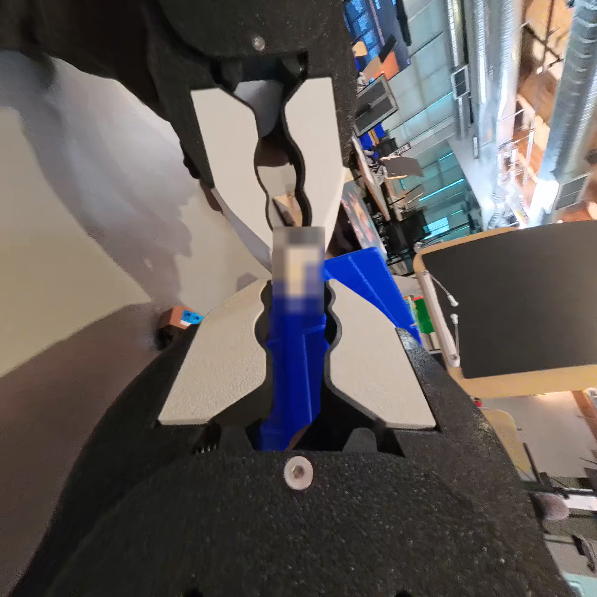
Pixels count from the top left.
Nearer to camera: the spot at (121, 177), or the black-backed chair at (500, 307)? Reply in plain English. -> The spot at (121, 177), I think.
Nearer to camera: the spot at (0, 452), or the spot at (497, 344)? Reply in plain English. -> The spot at (0, 452), I think.
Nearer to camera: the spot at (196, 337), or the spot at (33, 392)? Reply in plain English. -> The spot at (196, 337), I think.
